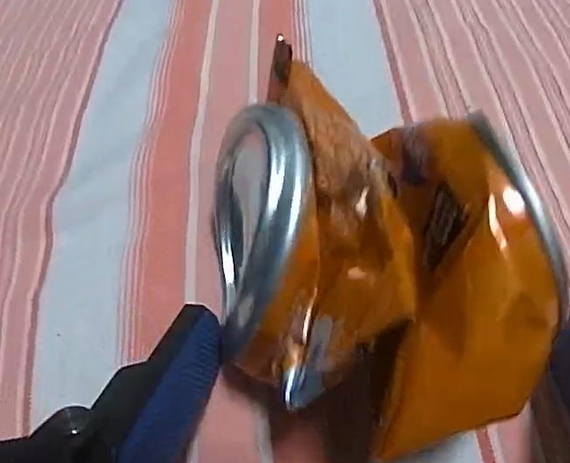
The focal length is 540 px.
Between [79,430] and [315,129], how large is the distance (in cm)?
7.1

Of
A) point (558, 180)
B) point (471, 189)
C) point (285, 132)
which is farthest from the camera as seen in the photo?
point (558, 180)

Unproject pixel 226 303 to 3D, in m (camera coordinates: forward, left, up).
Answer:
(0.127, 0.014, -0.017)

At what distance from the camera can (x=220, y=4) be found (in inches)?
7.80

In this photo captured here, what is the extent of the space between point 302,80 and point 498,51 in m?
0.085

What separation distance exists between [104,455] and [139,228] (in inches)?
3.17

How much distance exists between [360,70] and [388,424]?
11.8 centimetres

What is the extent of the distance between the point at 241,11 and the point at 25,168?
0.328 feet

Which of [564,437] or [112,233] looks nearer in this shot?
[564,437]

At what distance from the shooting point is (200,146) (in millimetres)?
158

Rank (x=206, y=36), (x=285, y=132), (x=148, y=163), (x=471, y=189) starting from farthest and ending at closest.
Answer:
1. (x=206, y=36)
2. (x=148, y=163)
3. (x=285, y=132)
4. (x=471, y=189)

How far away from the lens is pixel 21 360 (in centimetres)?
12.9

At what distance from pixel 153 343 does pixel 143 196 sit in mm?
46

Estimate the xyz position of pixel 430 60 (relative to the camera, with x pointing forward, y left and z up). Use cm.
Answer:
(16.4, -4.7, 5.6)

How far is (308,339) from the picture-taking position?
9.5 centimetres

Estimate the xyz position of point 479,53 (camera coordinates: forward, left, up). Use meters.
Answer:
(0.162, -0.064, 0.059)

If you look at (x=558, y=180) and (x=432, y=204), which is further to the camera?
(x=558, y=180)

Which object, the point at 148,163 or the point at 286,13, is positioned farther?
the point at 286,13

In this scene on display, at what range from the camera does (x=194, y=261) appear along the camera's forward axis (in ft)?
0.450

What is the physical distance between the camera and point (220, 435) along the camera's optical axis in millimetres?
112

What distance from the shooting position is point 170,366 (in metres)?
0.095

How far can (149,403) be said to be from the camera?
87 millimetres

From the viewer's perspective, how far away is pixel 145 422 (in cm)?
8.5
